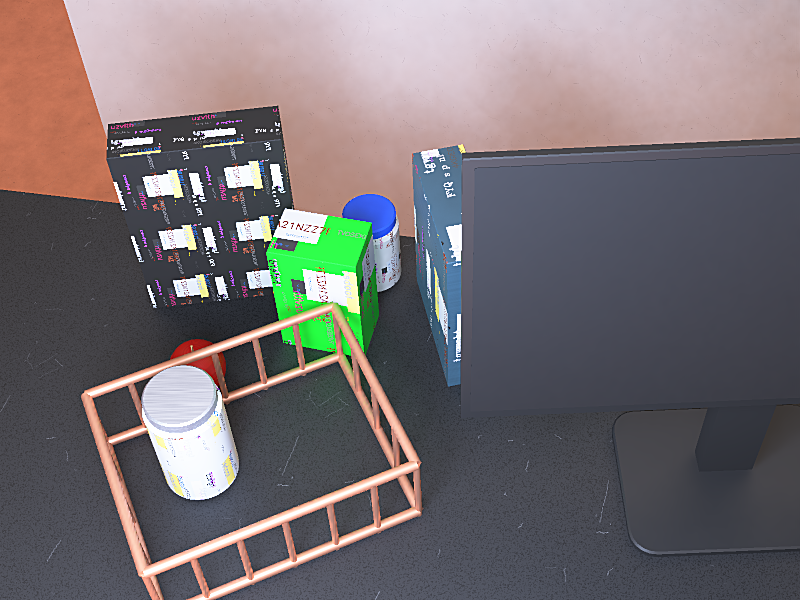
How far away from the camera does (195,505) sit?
1241mm

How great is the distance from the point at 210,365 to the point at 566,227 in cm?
52.0

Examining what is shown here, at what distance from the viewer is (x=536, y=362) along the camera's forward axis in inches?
41.56

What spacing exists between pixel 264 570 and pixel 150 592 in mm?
120

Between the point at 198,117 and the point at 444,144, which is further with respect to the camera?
the point at 444,144

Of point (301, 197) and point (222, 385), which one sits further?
point (301, 197)

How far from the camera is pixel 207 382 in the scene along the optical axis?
116.4 centimetres

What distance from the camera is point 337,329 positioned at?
4.274 ft

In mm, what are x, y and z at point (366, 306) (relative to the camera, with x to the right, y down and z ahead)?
(-37, 7, 1313)

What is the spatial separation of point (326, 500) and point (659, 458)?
0.36 m

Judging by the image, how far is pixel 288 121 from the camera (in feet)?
6.05

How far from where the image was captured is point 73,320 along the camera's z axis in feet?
4.60

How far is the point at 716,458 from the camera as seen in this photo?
1.21 m

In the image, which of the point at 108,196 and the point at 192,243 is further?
the point at 108,196

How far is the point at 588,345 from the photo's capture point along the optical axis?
1.04 m

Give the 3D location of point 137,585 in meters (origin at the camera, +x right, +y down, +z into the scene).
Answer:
(-0.263, 0.286, 1.187)

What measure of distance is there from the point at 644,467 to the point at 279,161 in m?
0.50
